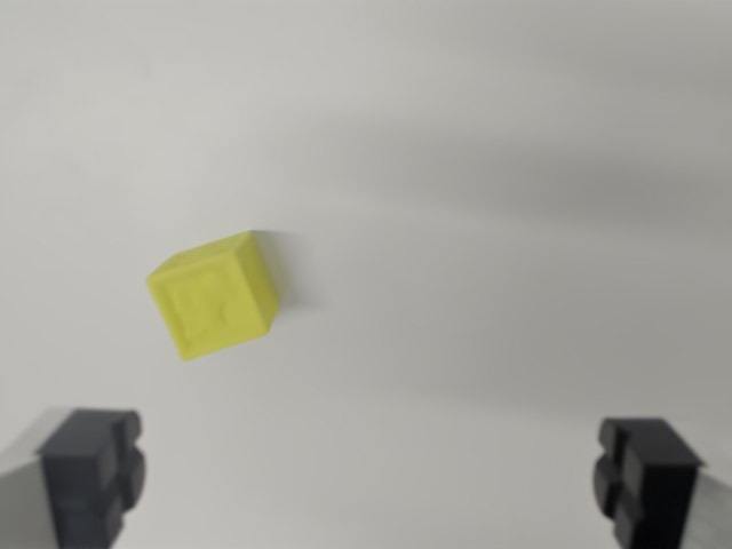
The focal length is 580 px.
> What's the yellow cube's width, in cm?
Approximately 7.1 cm
> Give me the range from the camera to the yellow cube. In cm, please.
Approximately 33.1 cm
